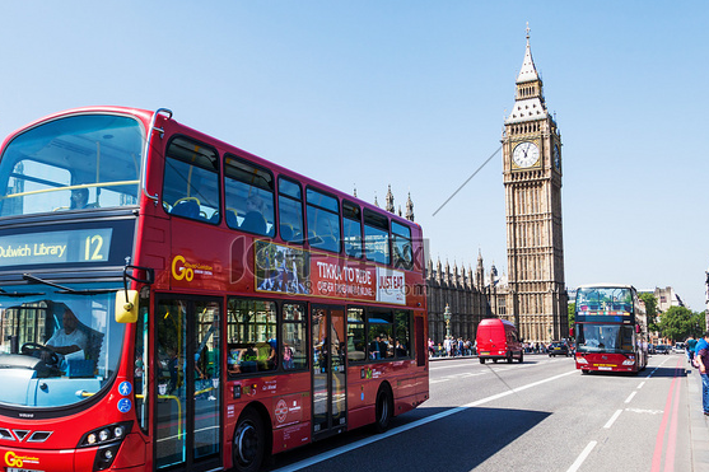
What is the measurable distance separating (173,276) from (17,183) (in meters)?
2.23

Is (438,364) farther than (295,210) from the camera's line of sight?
Yes

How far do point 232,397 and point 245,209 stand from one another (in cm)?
251

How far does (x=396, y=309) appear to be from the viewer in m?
13.1

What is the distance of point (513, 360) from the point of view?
49425mm

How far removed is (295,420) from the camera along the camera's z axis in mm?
9353

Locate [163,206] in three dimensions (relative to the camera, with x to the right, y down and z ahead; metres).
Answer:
(-2.13, -0.33, 7.05)

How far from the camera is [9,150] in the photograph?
759 cm

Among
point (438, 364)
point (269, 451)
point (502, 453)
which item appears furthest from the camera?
point (438, 364)

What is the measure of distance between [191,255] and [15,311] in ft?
6.45

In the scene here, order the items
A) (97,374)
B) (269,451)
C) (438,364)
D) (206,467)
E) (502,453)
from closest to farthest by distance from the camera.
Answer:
(97,374), (206,467), (269,451), (502,453), (438,364)

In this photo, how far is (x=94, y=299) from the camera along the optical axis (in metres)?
6.46

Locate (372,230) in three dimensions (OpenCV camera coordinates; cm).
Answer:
(34, -9, 1234)

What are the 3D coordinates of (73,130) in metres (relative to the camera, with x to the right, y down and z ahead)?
(-3.27, -1.23, 7.33)

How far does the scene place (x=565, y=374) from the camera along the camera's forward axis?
30.4 metres

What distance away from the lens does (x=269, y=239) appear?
29.8 ft

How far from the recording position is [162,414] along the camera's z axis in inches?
263

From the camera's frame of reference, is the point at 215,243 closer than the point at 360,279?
Yes

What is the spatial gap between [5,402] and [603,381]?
24.6m

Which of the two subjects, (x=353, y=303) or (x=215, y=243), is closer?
(x=215, y=243)

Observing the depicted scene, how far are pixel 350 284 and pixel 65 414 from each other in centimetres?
589

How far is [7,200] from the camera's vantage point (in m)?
7.31

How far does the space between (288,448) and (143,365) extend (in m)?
3.37
